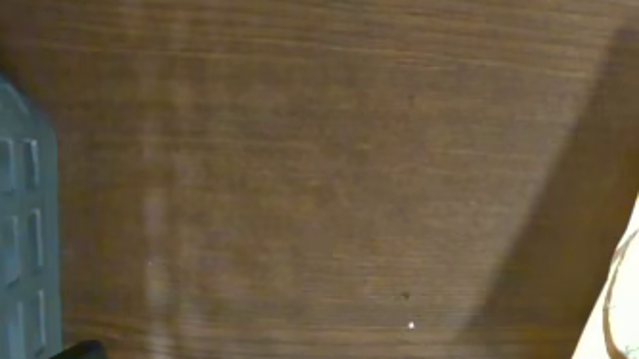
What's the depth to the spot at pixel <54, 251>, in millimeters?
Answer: Approx. 345 mm
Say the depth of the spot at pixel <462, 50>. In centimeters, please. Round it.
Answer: Approx. 33 cm
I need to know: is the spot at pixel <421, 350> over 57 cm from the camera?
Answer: Nope
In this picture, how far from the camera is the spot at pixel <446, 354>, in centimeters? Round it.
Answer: Approx. 34 cm
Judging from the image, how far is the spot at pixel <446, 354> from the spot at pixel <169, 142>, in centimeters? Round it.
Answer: Approx. 19 cm
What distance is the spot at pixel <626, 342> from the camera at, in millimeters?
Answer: Approx. 297 mm
